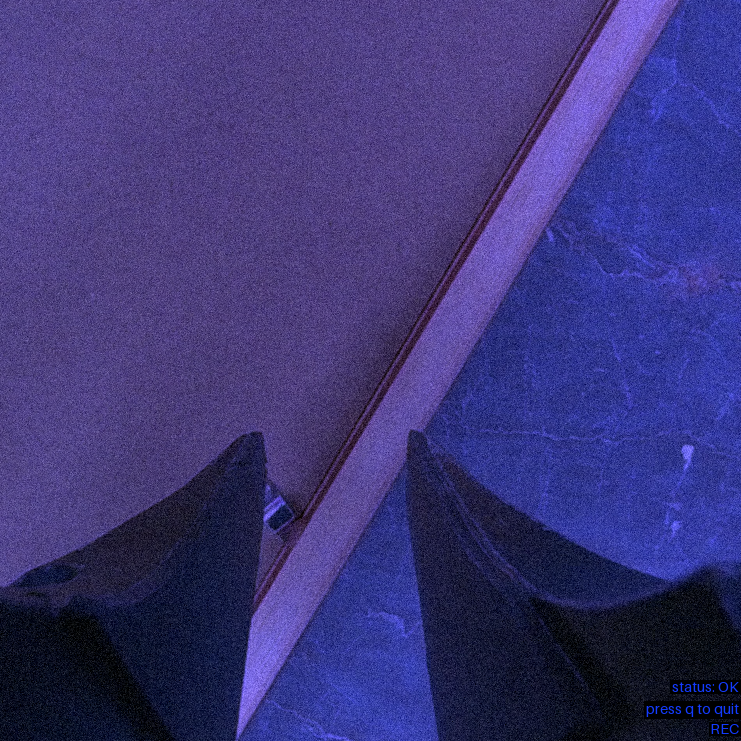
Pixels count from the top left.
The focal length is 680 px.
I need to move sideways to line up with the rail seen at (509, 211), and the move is 5 cm right.
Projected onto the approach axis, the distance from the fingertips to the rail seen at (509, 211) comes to 7 cm.
